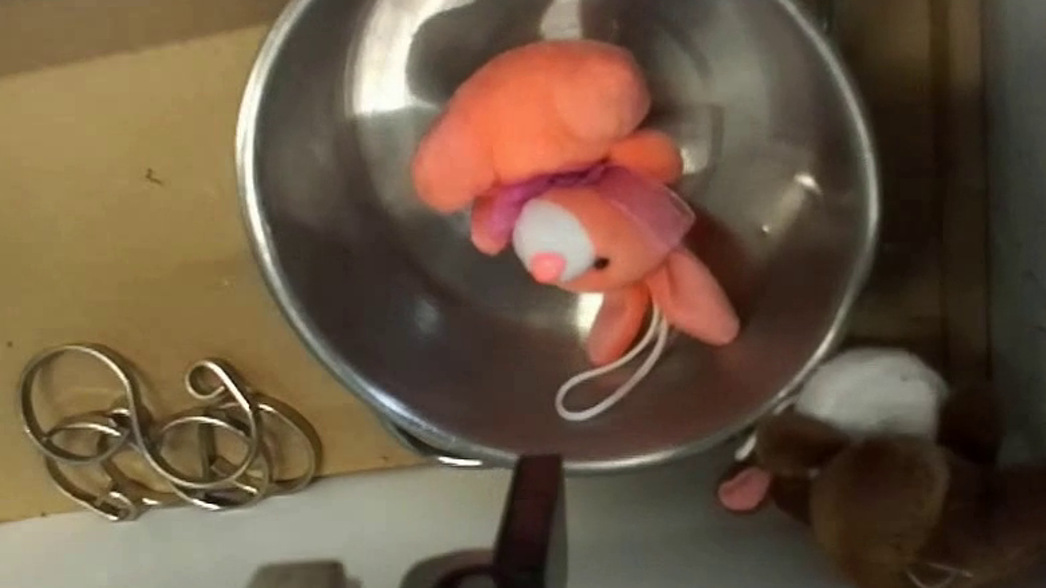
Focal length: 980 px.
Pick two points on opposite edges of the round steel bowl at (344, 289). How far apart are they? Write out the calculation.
Actual span ~ 12.7 cm
Opposite edges: (241, 184), (879, 184)
Span in pixels = 879 - 241 = 638 px
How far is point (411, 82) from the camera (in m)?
0.214
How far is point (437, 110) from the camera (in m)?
0.218
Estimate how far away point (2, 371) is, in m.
0.286
